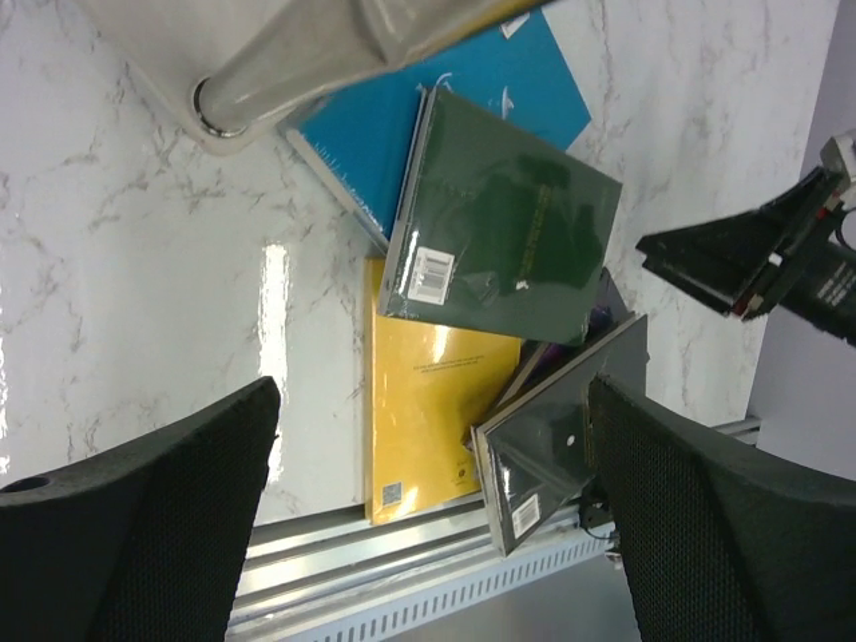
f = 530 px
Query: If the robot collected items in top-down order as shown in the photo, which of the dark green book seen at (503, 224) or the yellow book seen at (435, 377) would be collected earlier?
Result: the dark green book
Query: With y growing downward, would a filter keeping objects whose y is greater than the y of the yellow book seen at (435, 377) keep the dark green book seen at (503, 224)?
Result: no
